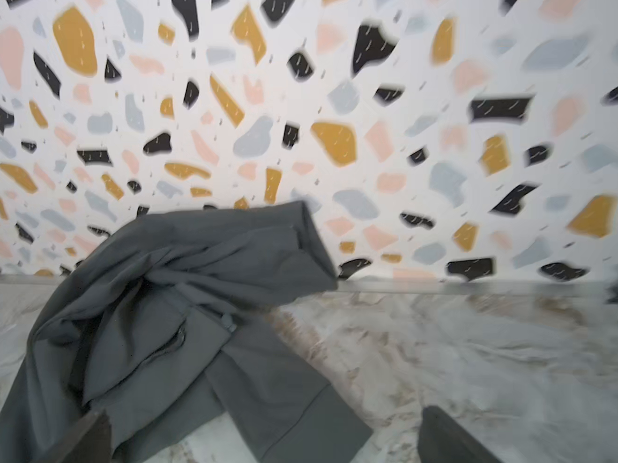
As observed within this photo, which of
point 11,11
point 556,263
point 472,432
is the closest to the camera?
point 472,432

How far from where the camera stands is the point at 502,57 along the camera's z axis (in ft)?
1.043

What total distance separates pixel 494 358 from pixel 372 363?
0.122 metres

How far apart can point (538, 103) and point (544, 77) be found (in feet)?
0.070

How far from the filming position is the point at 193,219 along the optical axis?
1.374ft

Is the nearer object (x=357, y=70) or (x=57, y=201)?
(x=357, y=70)

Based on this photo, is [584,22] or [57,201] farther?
[57,201]

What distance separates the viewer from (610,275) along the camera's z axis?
1.414 feet

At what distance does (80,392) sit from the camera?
30.8 centimetres

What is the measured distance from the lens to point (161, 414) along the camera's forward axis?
0.940ft

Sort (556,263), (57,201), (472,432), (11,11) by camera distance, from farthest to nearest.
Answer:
1. (57,201)
2. (556,263)
3. (11,11)
4. (472,432)

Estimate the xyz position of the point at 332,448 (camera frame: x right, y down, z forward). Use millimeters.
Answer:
(19, 181, 280)

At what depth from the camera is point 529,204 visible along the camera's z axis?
0.393 m

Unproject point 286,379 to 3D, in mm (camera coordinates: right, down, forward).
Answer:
(-26, 143, 321)

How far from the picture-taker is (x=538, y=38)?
1.012 ft

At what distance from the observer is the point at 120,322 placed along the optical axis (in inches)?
13.81

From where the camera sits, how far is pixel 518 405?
0.313 m

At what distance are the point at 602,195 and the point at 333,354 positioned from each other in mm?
325

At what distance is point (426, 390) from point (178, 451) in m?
0.254

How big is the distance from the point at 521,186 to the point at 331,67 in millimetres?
240

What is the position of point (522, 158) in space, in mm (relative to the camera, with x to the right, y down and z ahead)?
(218, -71, 366)

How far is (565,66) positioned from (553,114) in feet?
0.131

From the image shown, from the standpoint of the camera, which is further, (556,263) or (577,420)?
(556,263)
